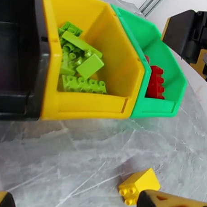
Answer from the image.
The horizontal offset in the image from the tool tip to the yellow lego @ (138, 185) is 2.7in to the right.
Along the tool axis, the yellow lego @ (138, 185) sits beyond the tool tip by 3.0in.
